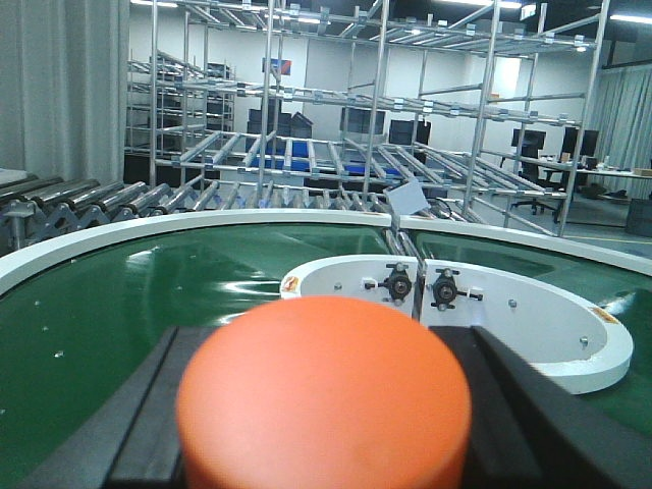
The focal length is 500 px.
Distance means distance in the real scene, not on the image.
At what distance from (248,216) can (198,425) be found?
1.51 m

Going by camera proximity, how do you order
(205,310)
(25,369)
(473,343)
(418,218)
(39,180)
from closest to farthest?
1. (473,343)
2. (25,369)
3. (205,310)
4. (418,218)
5. (39,180)

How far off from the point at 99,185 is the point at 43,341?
1.73 metres

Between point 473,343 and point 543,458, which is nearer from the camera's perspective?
point 543,458

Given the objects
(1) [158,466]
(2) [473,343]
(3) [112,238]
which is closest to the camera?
(1) [158,466]

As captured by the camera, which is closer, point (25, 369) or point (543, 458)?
point (543, 458)

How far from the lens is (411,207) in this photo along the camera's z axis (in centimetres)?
205.7

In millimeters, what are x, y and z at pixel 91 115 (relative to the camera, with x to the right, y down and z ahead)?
(-1058, -508, 2290)

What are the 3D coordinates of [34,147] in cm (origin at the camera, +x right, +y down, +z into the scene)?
(-131.6, -36.6, 229.5)

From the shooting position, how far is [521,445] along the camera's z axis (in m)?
0.09

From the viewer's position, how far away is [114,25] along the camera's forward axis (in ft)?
7.32

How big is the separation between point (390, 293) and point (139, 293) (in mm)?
560

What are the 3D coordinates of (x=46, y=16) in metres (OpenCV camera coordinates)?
(-1.209, -0.915, 2.198)

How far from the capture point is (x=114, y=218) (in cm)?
182.2

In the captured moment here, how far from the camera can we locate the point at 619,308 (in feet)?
3.69

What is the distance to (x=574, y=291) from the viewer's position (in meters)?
1.21

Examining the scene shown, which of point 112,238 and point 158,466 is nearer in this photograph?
point 158,466

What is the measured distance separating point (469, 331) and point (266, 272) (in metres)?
1.04

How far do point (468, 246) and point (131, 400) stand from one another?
153.6cm

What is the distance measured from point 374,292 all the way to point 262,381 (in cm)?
112.0

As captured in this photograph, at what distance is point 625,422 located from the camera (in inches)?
26.76

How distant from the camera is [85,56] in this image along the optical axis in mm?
2232

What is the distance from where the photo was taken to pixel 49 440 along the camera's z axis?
545mm
